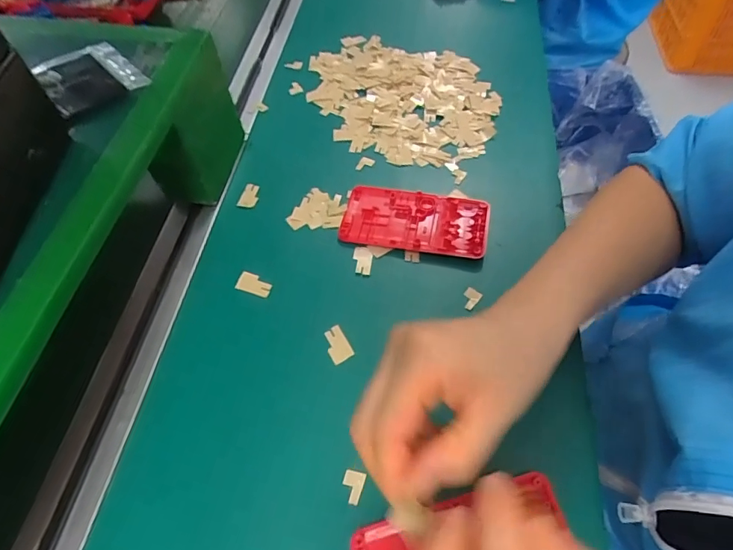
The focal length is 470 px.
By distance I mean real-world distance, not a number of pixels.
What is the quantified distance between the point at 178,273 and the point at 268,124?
0.605ft

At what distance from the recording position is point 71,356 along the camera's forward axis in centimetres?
42.6

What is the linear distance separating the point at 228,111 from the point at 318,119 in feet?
0.304

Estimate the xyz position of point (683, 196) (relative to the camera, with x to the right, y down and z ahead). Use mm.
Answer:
(208, -52, 289)

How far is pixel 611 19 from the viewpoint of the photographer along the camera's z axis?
2.565ft

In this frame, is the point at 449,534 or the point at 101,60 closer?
the point at 449,534

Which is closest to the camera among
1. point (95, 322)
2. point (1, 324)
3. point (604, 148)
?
point (1, 324)

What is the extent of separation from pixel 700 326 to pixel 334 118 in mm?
371

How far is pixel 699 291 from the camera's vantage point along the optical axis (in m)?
0.253

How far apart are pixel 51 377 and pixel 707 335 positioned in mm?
482

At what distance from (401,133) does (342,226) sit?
13.0cm

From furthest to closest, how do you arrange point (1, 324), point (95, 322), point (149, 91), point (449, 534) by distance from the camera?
point (95, 322) > point (149, 91) > point (1, 324) > point (449, 534)

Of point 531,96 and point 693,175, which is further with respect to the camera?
point 531,96

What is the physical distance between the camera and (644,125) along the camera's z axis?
0.664 metres

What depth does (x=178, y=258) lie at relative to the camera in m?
0.395

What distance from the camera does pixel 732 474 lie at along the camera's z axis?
185 millimetres

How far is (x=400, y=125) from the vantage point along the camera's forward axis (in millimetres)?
467

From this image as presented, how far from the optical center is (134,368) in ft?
1.131

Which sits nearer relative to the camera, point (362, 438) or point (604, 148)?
point (362, 438)

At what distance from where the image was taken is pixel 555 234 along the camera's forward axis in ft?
3.649

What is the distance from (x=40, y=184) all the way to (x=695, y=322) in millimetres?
389

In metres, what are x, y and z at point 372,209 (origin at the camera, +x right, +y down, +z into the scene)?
(0.006, -0.056, 0.402)

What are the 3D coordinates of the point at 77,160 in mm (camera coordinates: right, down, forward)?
(-178, -71, 310)
